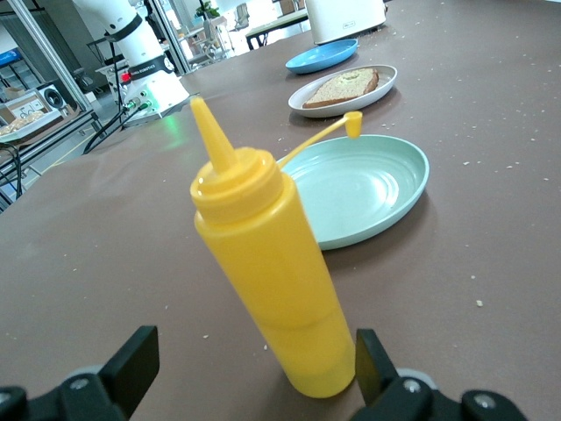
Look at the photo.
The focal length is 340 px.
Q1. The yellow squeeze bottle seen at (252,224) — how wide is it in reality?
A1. Roughly 1.7 in

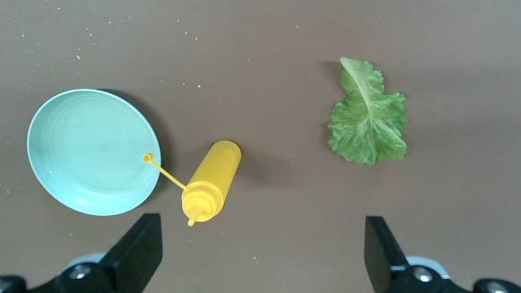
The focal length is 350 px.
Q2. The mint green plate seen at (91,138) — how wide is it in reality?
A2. Roughly 7.7 in

